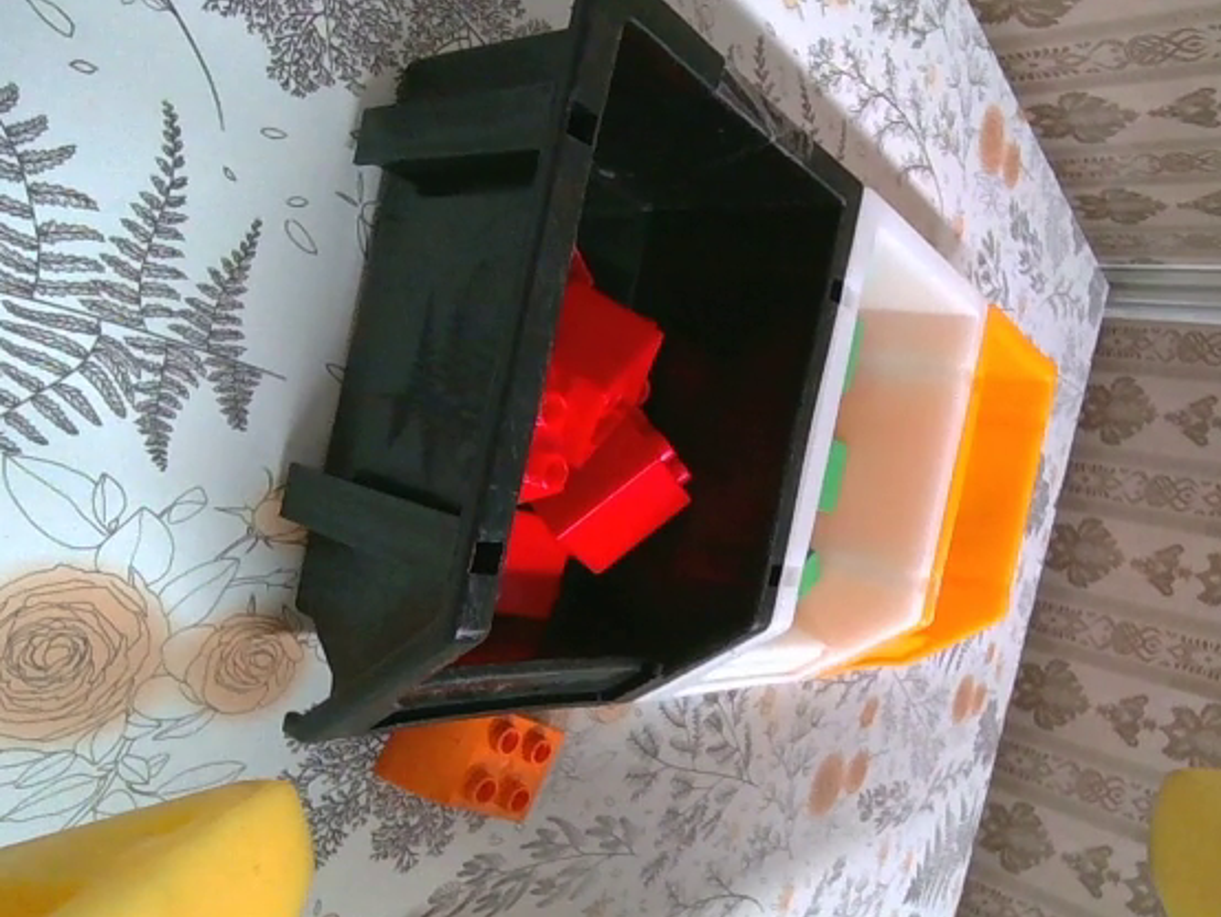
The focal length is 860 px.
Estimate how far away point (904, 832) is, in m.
0.628
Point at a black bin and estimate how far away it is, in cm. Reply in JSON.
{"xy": [560, 106], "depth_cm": 16.6}
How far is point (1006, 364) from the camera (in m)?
0.416
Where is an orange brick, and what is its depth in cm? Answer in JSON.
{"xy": [472, 763], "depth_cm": 25.9}
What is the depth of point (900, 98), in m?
0.429
